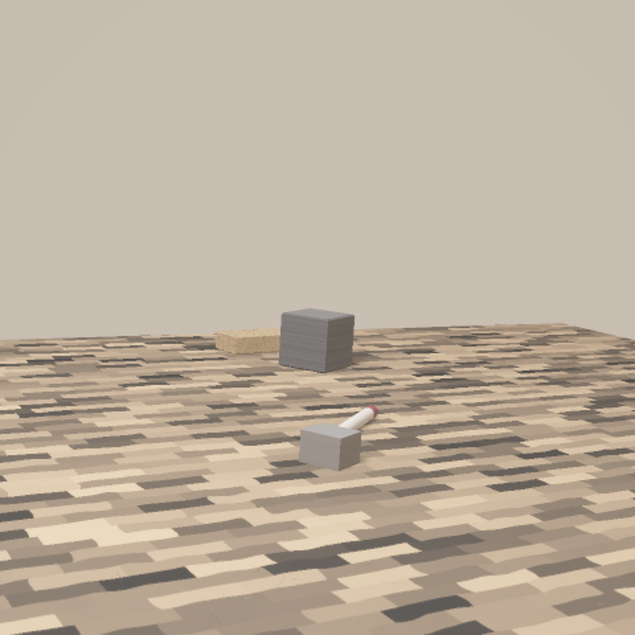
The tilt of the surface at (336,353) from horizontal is 90 degrees.
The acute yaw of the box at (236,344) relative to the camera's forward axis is 52 degrees.
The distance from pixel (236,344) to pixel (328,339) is 11 centimetres.
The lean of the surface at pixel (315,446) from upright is 0 degrees.
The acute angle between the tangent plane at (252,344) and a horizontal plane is 90 degrees.
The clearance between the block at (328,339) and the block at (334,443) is 27 centimetres.
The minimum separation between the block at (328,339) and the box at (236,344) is 4 centimetres.
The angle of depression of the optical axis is 8 degrees.
